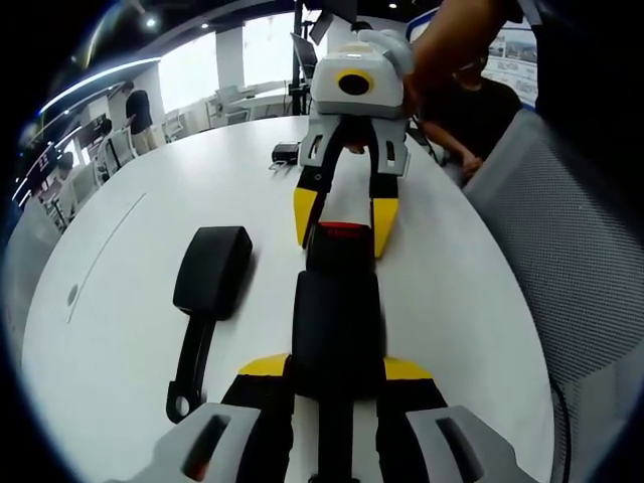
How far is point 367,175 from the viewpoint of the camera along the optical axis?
0.887ft

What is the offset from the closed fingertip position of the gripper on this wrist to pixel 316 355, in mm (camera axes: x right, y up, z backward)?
(-11, 11, 20)

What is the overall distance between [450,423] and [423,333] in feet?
0.277

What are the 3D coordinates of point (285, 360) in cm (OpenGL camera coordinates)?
(-2.3, -5.1, -9.4)

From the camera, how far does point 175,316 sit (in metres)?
0.133

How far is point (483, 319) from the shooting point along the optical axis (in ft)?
0.438

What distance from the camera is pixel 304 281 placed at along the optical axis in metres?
0.123

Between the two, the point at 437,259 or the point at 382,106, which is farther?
the point at 437,259

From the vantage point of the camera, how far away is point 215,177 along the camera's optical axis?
28.0cm

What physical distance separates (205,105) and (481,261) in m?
5.069

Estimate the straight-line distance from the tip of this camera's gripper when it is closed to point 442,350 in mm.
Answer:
71

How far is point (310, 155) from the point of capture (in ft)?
0.574

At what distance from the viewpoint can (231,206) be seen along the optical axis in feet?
0.737

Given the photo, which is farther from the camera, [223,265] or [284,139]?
[284,139]

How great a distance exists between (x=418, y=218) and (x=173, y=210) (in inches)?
12.18

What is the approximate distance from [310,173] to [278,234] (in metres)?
0.063

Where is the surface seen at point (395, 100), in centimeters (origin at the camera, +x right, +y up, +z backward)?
(5.2, 12.9, -13.4)

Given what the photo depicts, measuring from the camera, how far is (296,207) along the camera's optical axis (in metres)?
0.173

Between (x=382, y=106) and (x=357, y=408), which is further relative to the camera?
(x=382, y=106)

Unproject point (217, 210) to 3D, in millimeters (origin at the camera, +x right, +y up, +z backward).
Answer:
(-134, 55, -220)

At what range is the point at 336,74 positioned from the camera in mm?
119

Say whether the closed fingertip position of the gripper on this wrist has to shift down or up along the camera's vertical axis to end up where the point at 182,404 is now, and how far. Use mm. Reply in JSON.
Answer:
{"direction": "down", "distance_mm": 36}

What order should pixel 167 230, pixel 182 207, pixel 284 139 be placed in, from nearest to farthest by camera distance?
pixel 167 230 < pixel 182 207 < pixel 284 139

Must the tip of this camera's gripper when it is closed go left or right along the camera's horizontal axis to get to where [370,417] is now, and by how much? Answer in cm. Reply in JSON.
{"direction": "right", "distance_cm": 1.9}

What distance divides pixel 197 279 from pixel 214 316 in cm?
2.9

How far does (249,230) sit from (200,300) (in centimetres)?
9.3

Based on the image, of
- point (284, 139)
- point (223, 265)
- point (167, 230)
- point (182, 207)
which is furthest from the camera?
point (284, 139)
